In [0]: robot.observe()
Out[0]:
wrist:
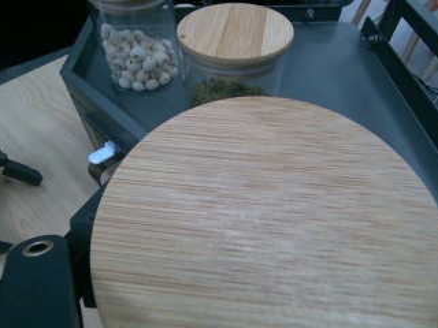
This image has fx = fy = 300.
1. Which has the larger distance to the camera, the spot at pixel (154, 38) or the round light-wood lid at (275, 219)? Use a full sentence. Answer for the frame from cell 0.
For the spot at pixel (154, 38) versus the round light-wood lid at (275, 219), the deeper object is the spot at pixel (154, 38).
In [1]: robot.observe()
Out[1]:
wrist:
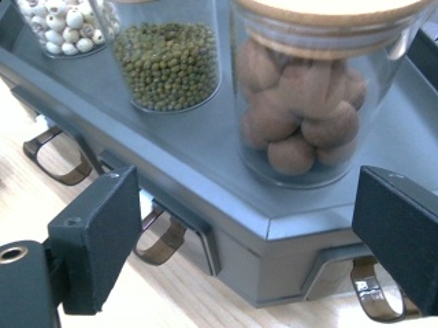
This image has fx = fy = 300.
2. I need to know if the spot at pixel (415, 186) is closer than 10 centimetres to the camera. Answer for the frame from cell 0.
yes
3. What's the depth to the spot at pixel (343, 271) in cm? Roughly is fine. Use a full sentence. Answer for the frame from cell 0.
Along the camera's viewing axis, the spot at pixel (343, 271) is 6 centimetres out.
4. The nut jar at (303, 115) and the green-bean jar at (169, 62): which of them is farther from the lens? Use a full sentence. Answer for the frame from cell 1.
Between the nut jar at (303, 115) and the green-bean jar at (169, 62), the object deeper in the scene is the green-bean jar.
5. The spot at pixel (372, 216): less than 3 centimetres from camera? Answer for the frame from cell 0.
no
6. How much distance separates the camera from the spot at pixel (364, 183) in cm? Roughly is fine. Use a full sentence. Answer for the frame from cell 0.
Seen from the camera, the spot at pixel (364, 183) lies at a depth of 7 centimetres.
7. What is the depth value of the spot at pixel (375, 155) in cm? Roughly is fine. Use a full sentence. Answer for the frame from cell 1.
From where the picture was taken, the spot at pixel (375, 155) is about 16 centimetres away.
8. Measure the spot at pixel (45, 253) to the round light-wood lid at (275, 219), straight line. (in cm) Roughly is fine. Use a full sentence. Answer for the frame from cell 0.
A string stretched from the spot at pixel (45, 253) to the round light-wood lid at (275, 219) would measure 5 centimetres.
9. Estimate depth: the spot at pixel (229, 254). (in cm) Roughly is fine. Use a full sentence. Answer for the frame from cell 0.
From where the picture was taken, the spot at pixel (229, 254) is about 6 centimetres away.
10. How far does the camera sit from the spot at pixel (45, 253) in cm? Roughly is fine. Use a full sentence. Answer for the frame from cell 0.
Relative to the camera, the spot at pixel (45, 253) sits at a depth of 7 centimetres.
